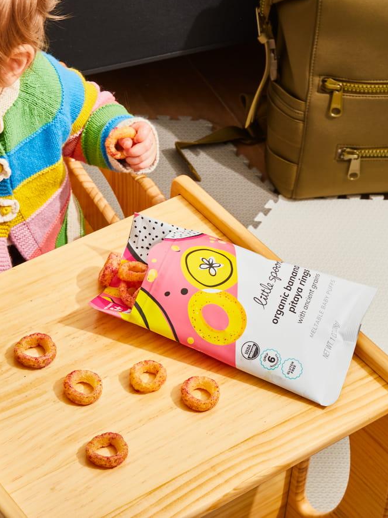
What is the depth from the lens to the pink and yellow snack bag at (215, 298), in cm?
94.4
